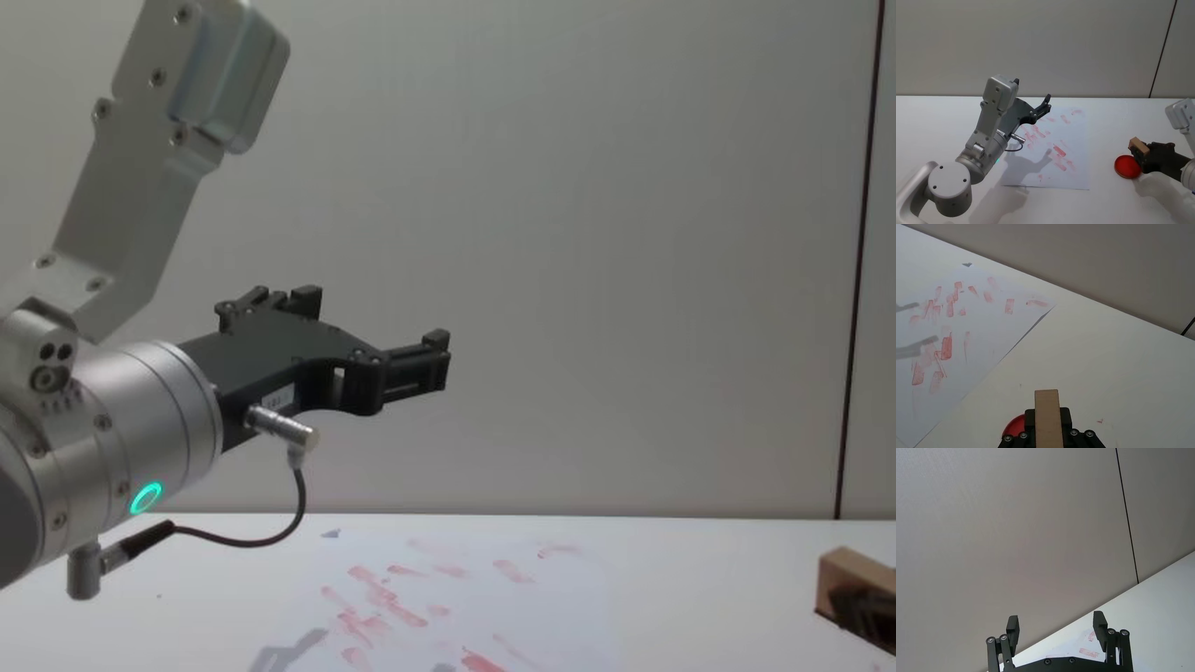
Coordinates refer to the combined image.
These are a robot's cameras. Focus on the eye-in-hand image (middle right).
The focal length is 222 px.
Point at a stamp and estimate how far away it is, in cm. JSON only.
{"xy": [1047, 421], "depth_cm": 14.9}
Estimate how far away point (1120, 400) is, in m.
0.28
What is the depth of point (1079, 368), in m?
0.30
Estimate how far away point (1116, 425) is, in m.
0.26
